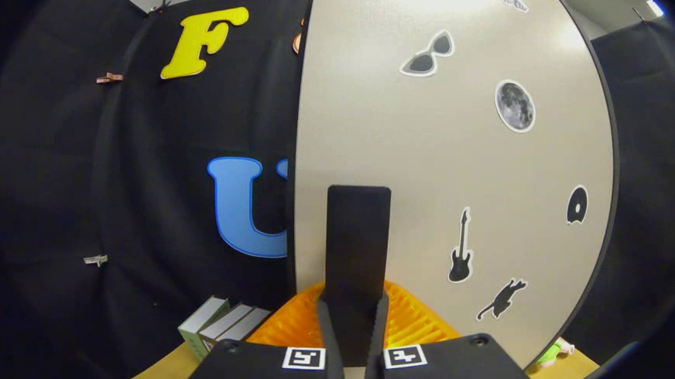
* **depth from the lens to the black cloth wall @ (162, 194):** 71 cm
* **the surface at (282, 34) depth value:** 67 cm
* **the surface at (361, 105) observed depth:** 18 cm
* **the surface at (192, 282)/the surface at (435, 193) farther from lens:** the surface at (192, 282)
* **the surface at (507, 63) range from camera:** 17 cm
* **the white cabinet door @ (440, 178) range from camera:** 19 cm
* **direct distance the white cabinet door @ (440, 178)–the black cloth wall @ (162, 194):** 85 cm
